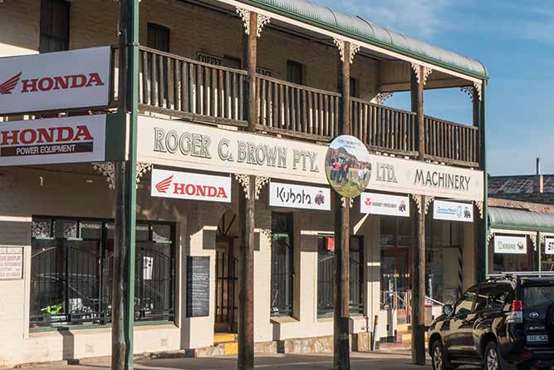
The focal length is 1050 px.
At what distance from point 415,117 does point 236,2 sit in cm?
678

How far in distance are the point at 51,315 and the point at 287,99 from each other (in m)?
5.87

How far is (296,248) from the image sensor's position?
24.1m

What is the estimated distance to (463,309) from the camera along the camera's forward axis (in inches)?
755

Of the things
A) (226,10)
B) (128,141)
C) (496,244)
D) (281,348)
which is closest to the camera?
(128,141)

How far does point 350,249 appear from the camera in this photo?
86.0 ft

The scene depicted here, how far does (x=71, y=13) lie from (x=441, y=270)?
48.0 ft

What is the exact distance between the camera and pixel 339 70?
20541 millimetres

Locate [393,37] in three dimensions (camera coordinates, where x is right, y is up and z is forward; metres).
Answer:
(2.45, 3.09, 22.00)

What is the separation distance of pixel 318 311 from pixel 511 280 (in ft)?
25.7

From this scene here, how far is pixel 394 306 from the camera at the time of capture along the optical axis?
27.7 meters

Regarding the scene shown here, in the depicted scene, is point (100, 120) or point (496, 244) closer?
point (100, 120)

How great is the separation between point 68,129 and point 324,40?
6.52 m

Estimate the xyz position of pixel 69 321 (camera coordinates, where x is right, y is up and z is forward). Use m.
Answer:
(-3.68, -2.41, 18.58)

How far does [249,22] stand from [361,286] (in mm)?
10310

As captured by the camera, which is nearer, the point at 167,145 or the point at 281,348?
the point at 167,145

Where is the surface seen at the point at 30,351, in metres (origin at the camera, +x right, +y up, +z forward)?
(-4.12, -2.77, 17.54)

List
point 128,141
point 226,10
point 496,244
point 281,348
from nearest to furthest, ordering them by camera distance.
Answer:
point 128,141
point 226,10
point 281,348
point 496,244

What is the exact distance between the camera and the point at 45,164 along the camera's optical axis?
16291 mm

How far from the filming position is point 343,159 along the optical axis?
1944cm

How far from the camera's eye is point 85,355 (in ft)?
61.2

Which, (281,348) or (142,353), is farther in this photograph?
(281,348)

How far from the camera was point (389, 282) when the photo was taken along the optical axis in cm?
2776
